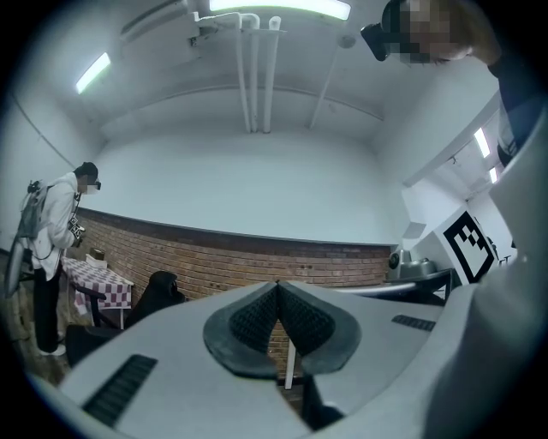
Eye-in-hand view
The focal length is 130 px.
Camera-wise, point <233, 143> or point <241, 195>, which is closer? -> point <241, 195>
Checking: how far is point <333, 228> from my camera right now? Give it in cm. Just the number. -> 112.6
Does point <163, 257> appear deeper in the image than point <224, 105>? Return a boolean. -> False
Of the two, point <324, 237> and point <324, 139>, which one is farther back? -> point <324, 139>
